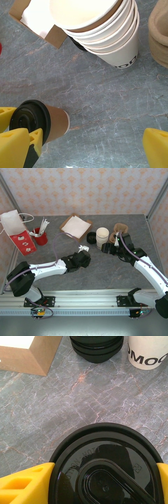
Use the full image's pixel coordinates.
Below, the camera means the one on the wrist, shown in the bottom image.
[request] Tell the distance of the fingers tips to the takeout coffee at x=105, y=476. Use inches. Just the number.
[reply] 0.3
